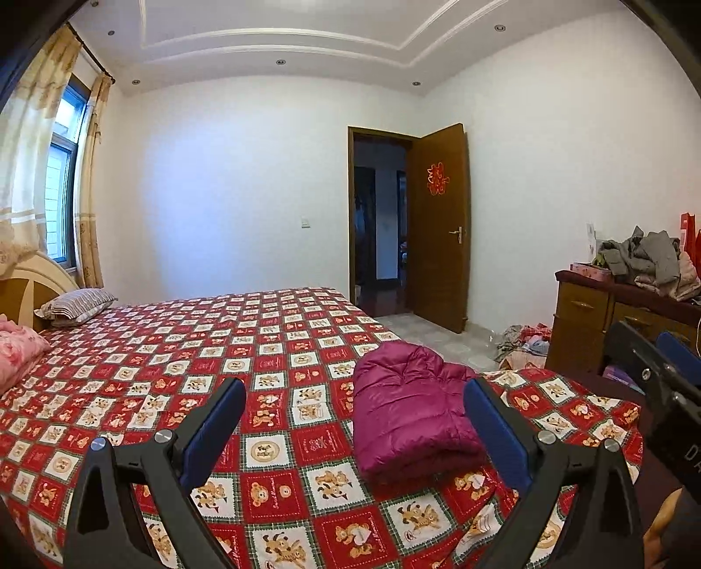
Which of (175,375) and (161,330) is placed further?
(161,330)

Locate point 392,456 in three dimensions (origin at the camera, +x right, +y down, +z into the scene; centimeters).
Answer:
(5.1, 20.4, 31.3)

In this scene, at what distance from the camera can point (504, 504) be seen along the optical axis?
0.799 feet

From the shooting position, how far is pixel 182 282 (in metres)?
2.070

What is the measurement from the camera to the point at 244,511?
26.3 centimetres

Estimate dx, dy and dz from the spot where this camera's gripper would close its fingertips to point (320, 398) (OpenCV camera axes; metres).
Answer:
(-0.070, 0.170, 0.416)

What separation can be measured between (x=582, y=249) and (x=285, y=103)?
8.940 ft

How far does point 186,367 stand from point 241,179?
6.559 feet

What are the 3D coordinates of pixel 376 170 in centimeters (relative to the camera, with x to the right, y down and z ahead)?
(37.2, -215.0, 403.3)

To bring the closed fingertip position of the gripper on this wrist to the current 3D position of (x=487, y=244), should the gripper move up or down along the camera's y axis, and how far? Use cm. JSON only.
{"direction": "up", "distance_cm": 52.6}

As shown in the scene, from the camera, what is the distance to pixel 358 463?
34.5 centimetres

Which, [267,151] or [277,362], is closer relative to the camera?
[277,362]

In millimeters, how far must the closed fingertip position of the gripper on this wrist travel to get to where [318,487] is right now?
304

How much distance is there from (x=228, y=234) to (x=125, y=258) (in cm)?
106.2

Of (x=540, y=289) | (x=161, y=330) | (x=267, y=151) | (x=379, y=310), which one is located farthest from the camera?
(x=379, y=310)

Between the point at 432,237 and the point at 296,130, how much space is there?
1.724m

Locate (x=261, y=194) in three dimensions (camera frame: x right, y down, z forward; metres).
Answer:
(-0.822, -0.961, 2.187)

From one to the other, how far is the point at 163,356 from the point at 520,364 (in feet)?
5.914

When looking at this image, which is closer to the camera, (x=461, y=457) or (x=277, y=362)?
(x=461, y=457)

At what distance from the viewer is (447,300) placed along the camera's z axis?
8.438 ft

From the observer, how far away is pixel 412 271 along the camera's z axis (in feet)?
10.121

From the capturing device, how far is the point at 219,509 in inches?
10.04

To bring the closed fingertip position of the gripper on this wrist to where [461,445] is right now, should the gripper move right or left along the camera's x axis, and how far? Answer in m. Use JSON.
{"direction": "right", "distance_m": 0.146}

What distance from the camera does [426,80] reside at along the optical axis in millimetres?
2093

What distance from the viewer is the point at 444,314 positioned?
2646mm

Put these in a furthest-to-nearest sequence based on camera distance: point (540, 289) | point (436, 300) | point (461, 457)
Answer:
point (436, 300) > point (540, 289) > point (461, 457)

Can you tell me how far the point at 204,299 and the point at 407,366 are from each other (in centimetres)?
140.5
